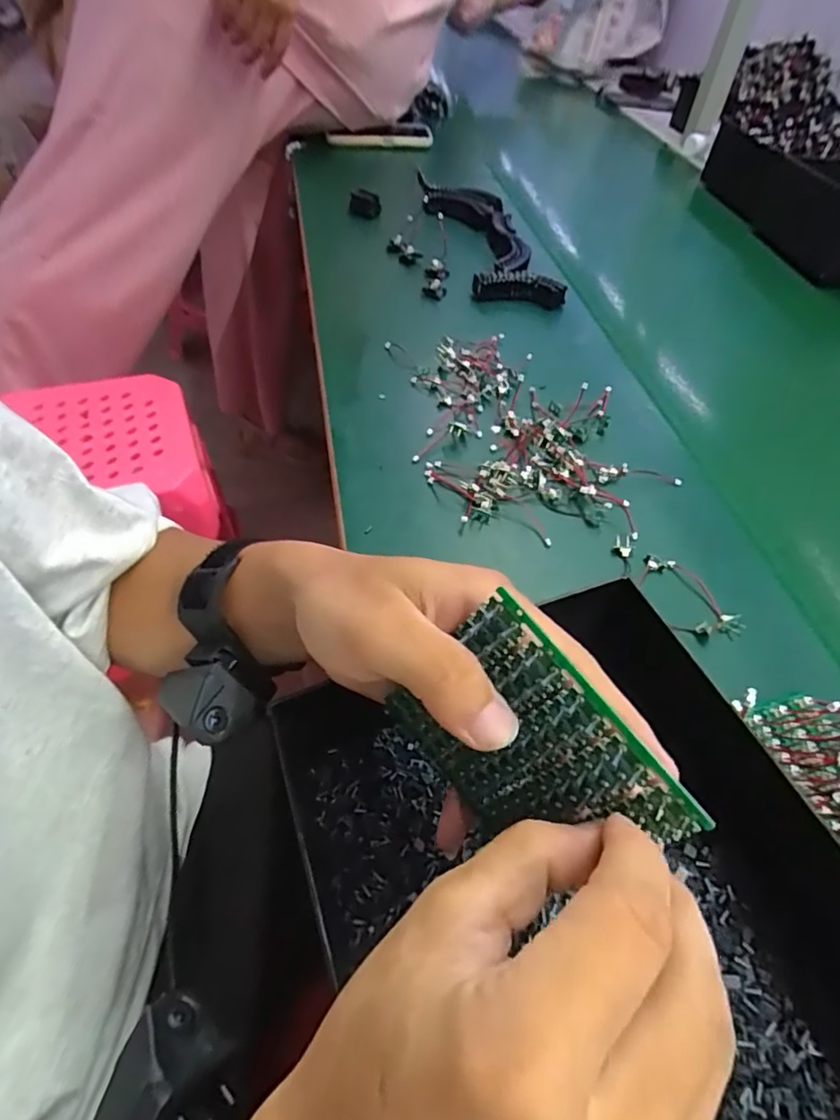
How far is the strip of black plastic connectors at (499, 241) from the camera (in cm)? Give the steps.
Endpoints: (417, 171), (563, 304)
Real span ≈ 24.1 cm
Apparent span = √((563 - 417)² + (304 - 171)²) = 197 px
Focal length ≈ 580 px
Distance from the camera = focal length · real span / apparent span = 580 · 24.1 / 197 = 71.0 cm
